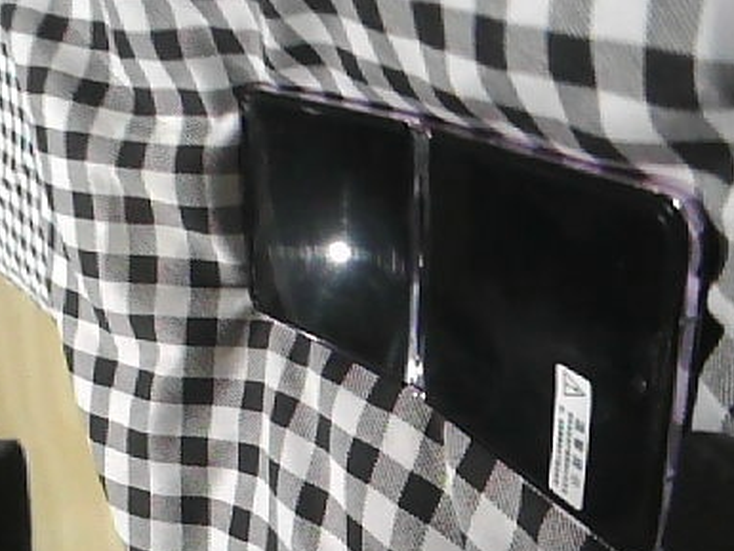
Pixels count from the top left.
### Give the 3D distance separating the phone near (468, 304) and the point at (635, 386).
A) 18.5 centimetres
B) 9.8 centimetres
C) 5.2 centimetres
C

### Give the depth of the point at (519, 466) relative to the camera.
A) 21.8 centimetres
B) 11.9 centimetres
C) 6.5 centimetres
A

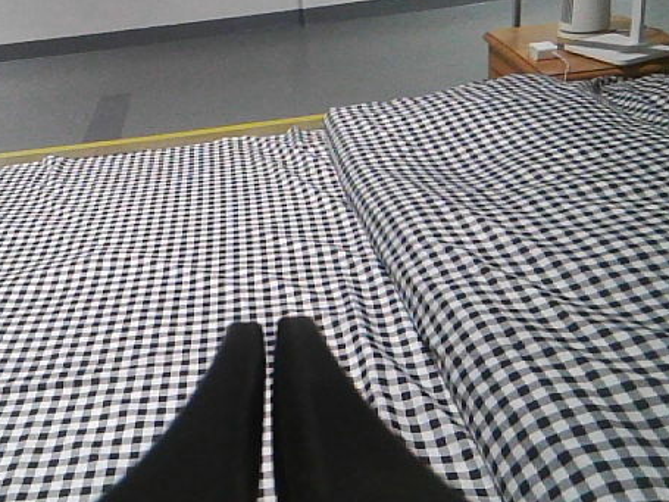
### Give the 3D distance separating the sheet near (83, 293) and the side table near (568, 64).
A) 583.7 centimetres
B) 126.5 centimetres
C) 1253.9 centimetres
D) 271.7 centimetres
B

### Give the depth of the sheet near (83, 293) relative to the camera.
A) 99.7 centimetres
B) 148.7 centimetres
A

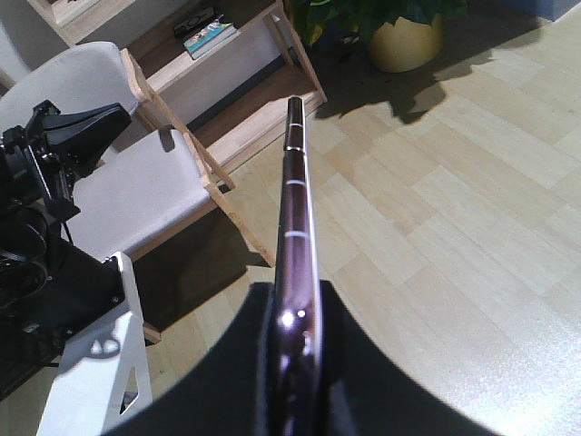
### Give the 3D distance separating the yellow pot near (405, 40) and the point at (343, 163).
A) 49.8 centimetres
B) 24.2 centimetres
A

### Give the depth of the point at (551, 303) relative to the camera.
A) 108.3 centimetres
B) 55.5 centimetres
A

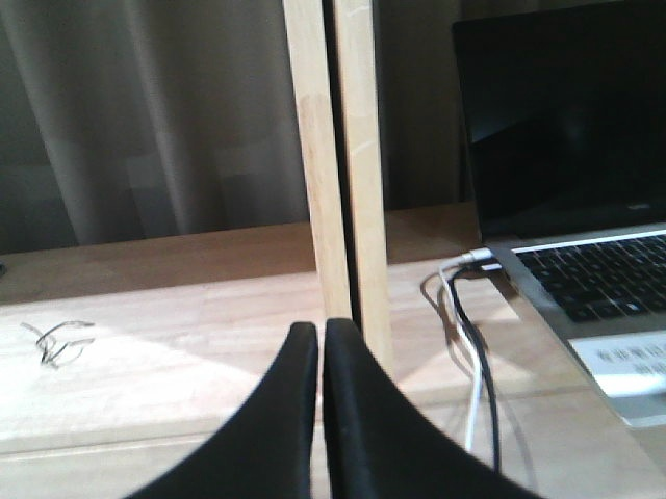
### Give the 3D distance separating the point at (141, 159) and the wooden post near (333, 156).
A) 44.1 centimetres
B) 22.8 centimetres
A

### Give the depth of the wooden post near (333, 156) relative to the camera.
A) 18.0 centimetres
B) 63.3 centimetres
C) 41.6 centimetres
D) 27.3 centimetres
D

